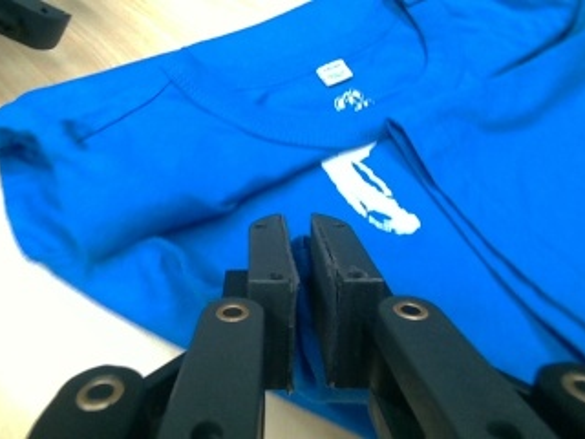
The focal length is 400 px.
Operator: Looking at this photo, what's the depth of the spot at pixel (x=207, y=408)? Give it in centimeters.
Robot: Approximately 5.0 cm
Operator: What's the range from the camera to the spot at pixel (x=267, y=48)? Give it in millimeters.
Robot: Approximately 206 mm
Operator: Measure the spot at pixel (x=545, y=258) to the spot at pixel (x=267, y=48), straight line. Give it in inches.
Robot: Approximately 6.3 in
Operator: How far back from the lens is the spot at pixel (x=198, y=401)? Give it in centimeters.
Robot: Approximately 5.1 cm
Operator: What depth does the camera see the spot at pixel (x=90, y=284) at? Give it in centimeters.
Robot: Approximately 15.0 cm
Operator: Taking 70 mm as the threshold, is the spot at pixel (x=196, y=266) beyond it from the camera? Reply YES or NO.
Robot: YES
